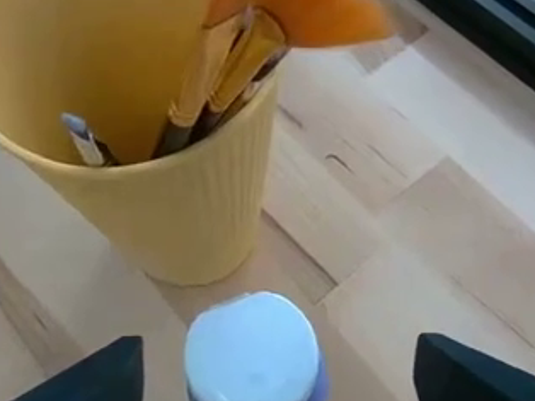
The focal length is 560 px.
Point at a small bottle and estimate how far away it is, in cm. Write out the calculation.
Location: (253, 357)
Endpoints: (187, 392), (321, 359)
Size in pixels = √((321 - 187)² + (392 - 359)²) = 138 px
Actual size ≈ 2.7 cm
Distance from the camera = focal length × actual size / size in pixels = 560 × 2.7 / 138 = 11.0 cm
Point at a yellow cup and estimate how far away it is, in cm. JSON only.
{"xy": [82, 33], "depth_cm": 16.7}
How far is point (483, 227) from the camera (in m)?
0.222
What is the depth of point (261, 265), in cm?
22.3
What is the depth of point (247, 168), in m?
0.150
